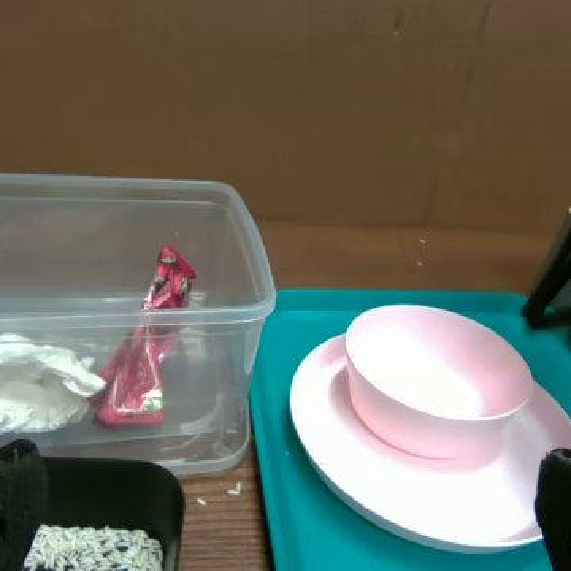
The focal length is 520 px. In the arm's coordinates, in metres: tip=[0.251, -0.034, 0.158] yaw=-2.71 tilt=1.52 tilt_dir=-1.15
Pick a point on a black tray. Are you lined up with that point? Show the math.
Black tray: at (121, 494)
Going straight down, the gripper lands: below the picture
Offset right in the picture ≈ -0.063 m
Offset up in the picture ≈ 0.100 m
Picture right, in the arm's axes = (cos(yaw), sin(yaw)) = (cos(-2.71), sin(-2.71)) = (-0.908, -0.418)
Picture up, in the arm's axes = (-sin(yaw), cos(yaw)) = (0.418, -0.908)
Move = offset right × picture right + offset up × picture up = -0.063 × (-0.908, -0.418) + 0.100 × (0.418, -0.908) = (0.099, -0.064) m
Goal = tip + move = (0.251, -0.034) + (0.099, -0.064) = (0.350, -0.098) m
Distance to move = √(0.099² + (-0.064)²) = 0.118 m
Lined up (within 0.02 m)? 0.118 ≥ 0.02, so no
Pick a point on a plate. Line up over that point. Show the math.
Plate: at (452, 505)
Going straight down, the gripper lands: below the picture
Offset right in the picture ≈ 0.112 m
Offset up in the picture ≈ 0.124 m
Picture right, in the arm's axes = (cos(yaw), sin(yaw)) = (cos(-2.71), sin(-2.71)) = (-0.908, -0.418)
Picture up, in the arm's axes = (-sin(yaw), cos(yaw)) = (0.418, -0.908)
Move = offset right × picture right + offset up × picture up = 0.112 × (-0.908, -0.418) + 0.124 × (0.418, -0.908) = (-0.050, -0.159) m
Goal = tip + move = (0.251, -0.034) + (-0.050, -0.159) = (0.201, -0.193) m
Distance to move = √((-0.050)² + (-0.159)²) = 0.167 m
Already lined up (within 0.02 m)? 0.167 ≥ 0.02, so no
